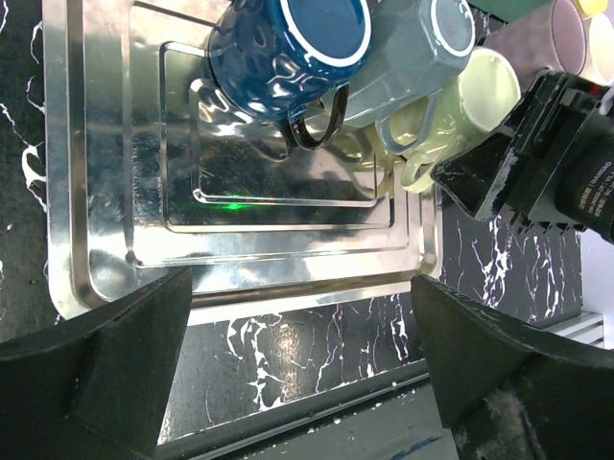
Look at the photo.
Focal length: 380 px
From where the picture was taken, the dark blue mug at (289, 43) is about twenty-one centimetres away.
The spot at pixel (458, 211) lies at roughly forty-four centimetres from the camera.
The photo places the spot at pixel (417, 287) at a depth of fourteen centimetres.
Checking the spot at pixel (370, 177) against the spot at pixel (211, 42), the farther from the camera turns out to be the spot at pixel (370, 177).
